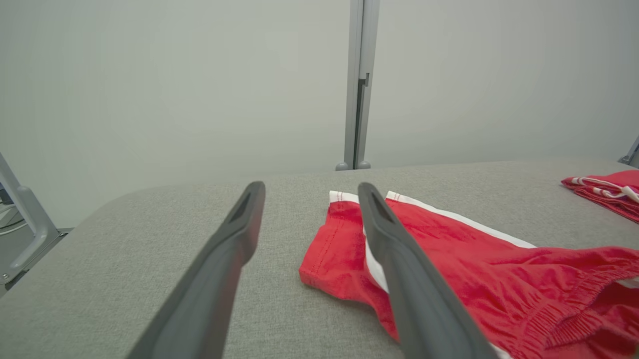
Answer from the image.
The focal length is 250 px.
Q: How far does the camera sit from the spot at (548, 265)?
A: Close to 21.4 centimetres.
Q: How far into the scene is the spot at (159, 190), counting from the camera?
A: Maybe 45.7 centimetres.
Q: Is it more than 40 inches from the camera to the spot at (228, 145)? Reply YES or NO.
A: NO.
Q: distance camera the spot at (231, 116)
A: Roughly 66.9 centimetres from the viewpoint.
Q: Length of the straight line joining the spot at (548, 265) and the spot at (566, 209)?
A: roughly 18.1 centimetres
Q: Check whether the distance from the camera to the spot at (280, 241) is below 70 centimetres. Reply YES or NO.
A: YES.
